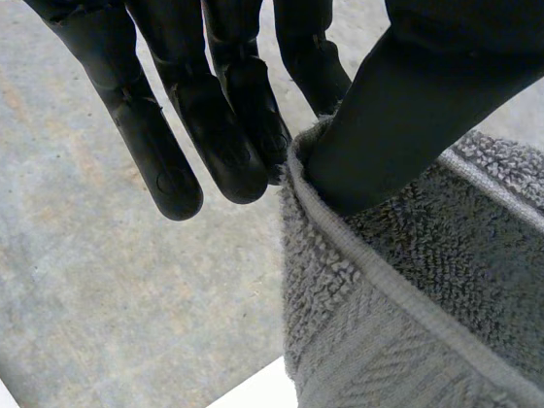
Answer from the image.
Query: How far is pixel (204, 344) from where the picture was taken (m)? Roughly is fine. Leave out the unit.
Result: 0.66
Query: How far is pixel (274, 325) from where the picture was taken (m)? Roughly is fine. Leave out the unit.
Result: 0.68
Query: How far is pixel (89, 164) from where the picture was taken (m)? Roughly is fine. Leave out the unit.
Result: 0.63
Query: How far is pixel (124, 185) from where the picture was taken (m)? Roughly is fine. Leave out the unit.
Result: 0.64
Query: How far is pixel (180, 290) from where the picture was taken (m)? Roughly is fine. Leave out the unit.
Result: 0.65
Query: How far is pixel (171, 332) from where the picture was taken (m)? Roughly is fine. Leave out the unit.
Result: 0.65
